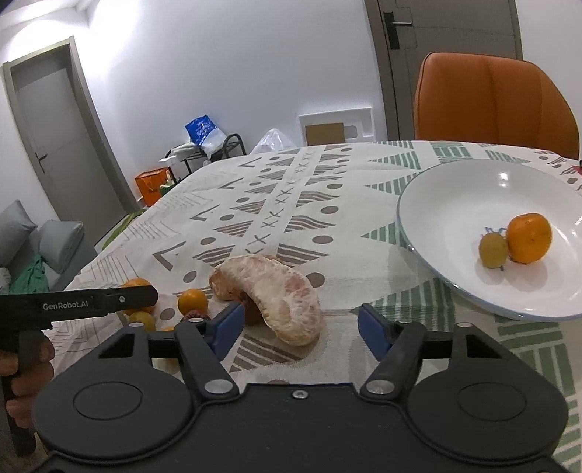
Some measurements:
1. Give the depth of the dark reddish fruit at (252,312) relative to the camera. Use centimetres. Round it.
about 19 centimetres
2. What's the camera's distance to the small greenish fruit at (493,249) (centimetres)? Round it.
about 16 centimetres
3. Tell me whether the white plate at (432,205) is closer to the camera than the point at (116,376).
no
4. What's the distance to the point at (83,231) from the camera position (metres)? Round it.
about 1.23 metres
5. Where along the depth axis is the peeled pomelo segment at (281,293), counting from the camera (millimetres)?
about 184 millimetres
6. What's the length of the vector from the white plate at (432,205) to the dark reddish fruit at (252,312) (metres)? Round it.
about 0.18 metres
